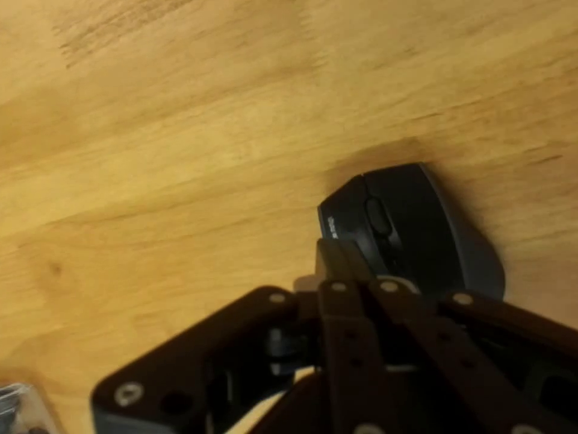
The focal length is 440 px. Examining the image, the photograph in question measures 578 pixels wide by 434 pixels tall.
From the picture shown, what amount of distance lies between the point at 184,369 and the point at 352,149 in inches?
6.14

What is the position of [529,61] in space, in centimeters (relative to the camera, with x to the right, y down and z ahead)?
(10.0, -6.5, 19.4)

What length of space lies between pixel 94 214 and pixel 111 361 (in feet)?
0.378

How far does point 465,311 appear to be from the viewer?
0.389ft

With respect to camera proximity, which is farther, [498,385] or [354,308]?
[354,308]

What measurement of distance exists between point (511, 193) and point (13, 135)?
28.0 cm

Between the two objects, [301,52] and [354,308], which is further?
[301,52]

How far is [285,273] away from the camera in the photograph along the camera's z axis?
256 millimetres

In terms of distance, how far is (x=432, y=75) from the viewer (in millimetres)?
203

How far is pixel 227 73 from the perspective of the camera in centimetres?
22.1

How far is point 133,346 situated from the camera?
11.89 inches

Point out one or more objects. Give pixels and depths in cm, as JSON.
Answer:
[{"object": "mouse", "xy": [412, 219], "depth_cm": 19.9}]

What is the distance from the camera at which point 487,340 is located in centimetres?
11.6

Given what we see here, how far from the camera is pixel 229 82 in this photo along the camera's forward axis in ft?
0.731

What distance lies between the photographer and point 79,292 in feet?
0.970

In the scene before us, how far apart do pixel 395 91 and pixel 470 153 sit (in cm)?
4.5

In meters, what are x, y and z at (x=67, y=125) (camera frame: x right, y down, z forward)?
(-0.131, -0.054, 0.251)

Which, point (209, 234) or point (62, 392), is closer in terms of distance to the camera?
point (209, 234)
